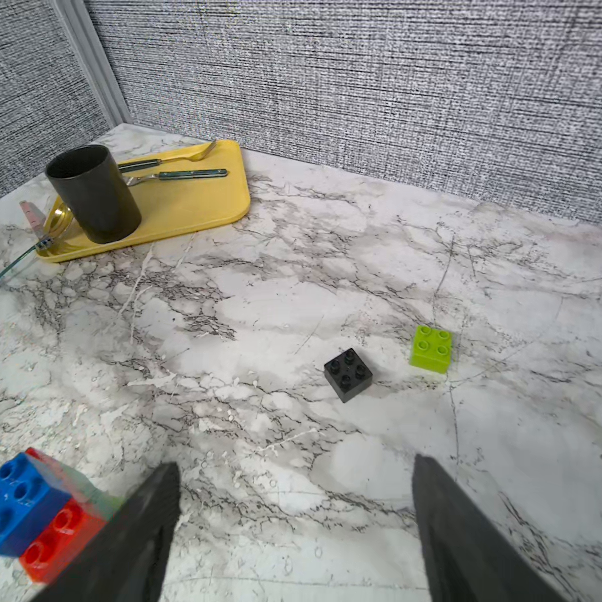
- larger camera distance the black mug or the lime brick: the black mug
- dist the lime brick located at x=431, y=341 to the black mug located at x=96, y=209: 43.1 cm
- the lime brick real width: 3.3 cm
